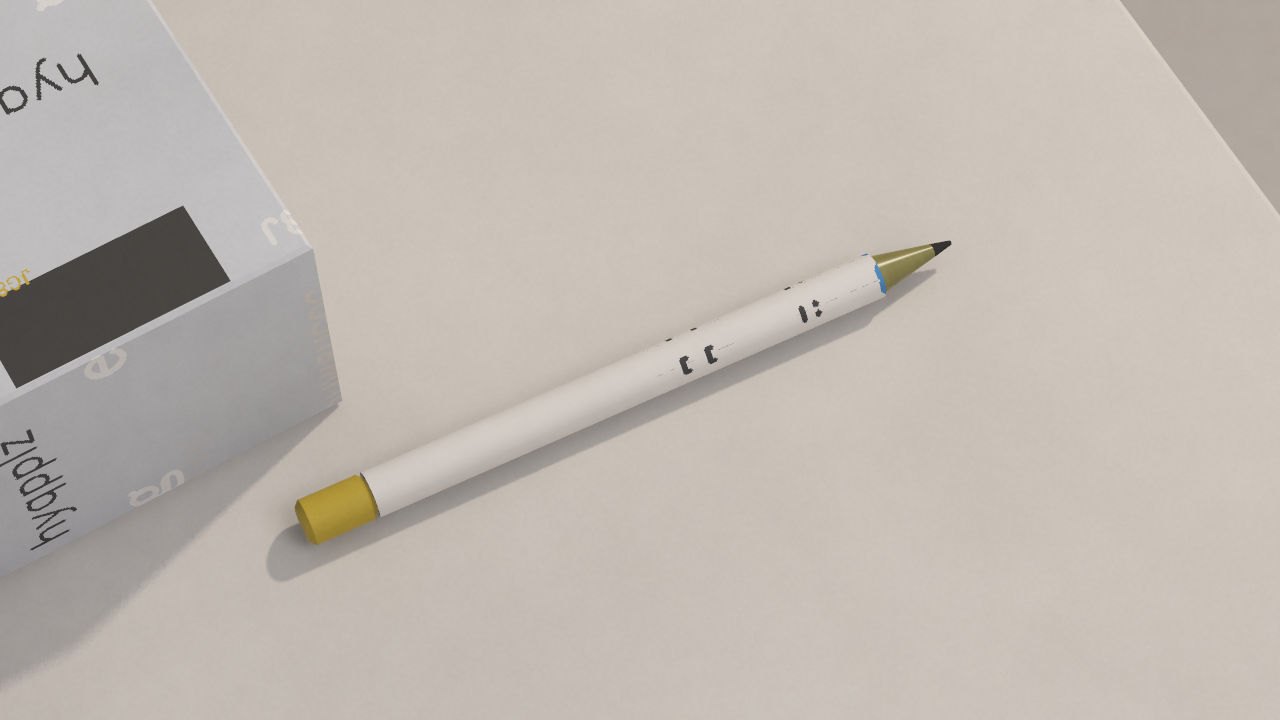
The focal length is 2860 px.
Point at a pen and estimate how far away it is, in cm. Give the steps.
Position in the image: (604, 392)
Edge pixels: (301, 524), (950, 242)
Size in the image = √((950 − 301)² + (524 − 242)²) = 708 px
Actual size ≈ 13.2 cm
Distance from the camera = focal length × actual size / size in the image = 2860 × 13.2 / 708 = 53.3 cm
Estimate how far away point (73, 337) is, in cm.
46.7
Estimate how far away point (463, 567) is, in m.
0.507
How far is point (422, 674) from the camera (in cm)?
49.6
